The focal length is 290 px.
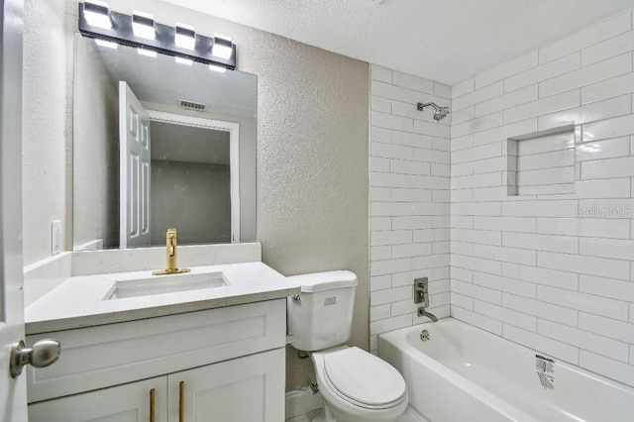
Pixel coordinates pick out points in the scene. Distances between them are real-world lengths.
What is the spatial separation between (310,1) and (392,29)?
0.50m

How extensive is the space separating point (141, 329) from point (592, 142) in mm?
2243

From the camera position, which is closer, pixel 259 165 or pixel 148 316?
pixel 148 316

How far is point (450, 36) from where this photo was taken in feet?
5.45

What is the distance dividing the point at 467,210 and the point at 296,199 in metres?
1.36

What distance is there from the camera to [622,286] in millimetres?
1441

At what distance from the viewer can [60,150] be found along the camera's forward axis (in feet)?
3.92

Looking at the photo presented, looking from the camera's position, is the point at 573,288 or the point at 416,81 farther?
the point at 416,81

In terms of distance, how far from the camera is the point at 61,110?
3.96 ft

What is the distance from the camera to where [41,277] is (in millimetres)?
935

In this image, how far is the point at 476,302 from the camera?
7.00ft

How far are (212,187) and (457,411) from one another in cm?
169

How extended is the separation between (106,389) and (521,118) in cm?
247

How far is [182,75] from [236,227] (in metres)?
0.83

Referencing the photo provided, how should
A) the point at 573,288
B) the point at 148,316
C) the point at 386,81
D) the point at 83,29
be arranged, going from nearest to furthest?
the point at 148,316
the point at 83,29
the point at 573,288
the point at 386,81

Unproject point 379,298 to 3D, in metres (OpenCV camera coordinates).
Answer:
(0.44, 0.62, 2.03)

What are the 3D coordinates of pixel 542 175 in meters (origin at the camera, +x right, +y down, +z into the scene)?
(1.45, -0.23, 1.86)

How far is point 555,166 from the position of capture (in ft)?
5.86

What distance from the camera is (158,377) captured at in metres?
0.90

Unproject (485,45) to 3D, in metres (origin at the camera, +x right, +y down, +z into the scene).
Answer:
(1.03, -1.01, 1.75)

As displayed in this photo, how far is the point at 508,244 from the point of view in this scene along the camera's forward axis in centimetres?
194

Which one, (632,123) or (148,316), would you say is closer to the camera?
(148,316)

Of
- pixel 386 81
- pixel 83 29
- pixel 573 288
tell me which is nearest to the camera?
pixel 83 29
